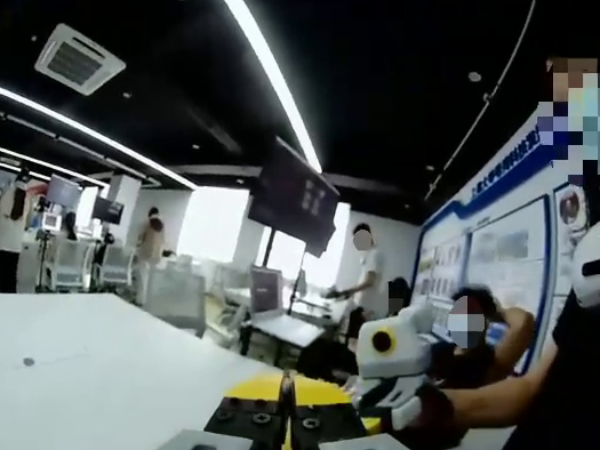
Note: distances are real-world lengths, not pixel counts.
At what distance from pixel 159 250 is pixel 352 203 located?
3564mm

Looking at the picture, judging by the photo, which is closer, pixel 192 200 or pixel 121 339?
pixel 121 339

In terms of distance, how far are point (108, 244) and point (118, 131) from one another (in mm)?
1935

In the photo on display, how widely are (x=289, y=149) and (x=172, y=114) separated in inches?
100.21

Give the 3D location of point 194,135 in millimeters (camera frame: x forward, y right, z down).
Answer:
(3173, -1511, -1379)

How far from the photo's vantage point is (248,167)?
418.7 centimetres

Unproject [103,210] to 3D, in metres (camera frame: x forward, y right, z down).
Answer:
(2.619, -2.776, -0.337)

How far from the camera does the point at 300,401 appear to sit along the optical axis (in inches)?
2.88

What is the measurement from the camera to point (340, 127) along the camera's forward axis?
268.6 centimetres

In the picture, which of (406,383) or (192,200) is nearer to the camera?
(406,383)

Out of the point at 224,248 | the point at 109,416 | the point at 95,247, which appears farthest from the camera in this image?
the point at 224,248

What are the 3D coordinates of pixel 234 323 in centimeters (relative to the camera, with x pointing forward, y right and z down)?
(204.8, -60.4, 90.4)

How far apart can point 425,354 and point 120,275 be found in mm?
3365

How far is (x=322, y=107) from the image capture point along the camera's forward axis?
239.6 centimetres

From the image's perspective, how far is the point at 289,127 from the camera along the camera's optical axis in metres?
2.89

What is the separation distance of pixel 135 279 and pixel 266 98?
9.455 feet

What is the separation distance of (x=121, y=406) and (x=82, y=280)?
8.587ft

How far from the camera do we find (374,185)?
3643 mm

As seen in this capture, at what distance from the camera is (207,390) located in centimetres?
49.6

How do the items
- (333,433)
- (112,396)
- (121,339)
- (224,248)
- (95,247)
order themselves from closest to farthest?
(333,433) → (112,396) → (121,339) → (95,247) → (224,248)

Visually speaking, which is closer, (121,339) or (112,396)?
(112,396)

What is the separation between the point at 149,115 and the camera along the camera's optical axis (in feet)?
8.39

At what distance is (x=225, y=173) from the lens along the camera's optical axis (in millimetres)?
4344
